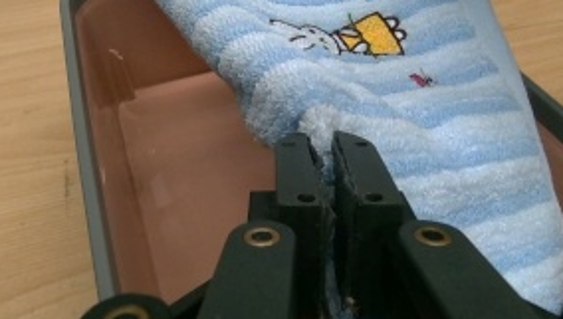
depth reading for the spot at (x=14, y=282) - 214 millimetres
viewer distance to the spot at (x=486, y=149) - 165 millimetres
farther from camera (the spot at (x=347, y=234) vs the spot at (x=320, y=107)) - the spot at (x=320, y=107)
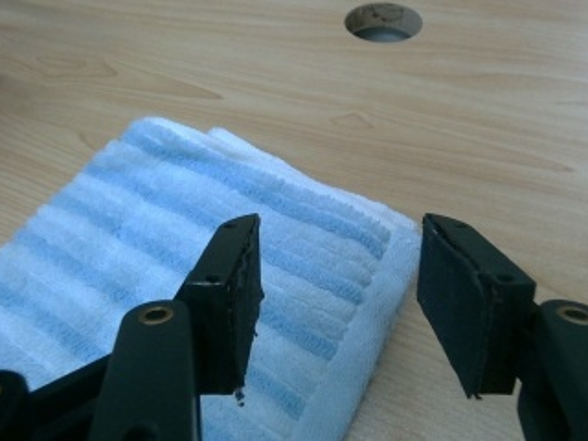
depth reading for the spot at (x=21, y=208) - 180 millimetres
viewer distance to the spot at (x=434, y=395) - 122 millimetres
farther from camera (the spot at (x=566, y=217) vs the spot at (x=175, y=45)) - the spot at (x=175, y=45)
